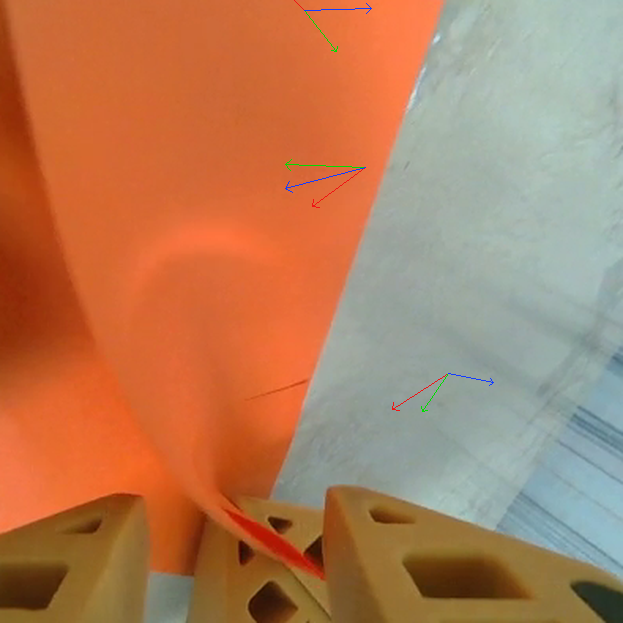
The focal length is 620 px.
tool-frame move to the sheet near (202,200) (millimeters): left: 5; up: 39; forward: 34
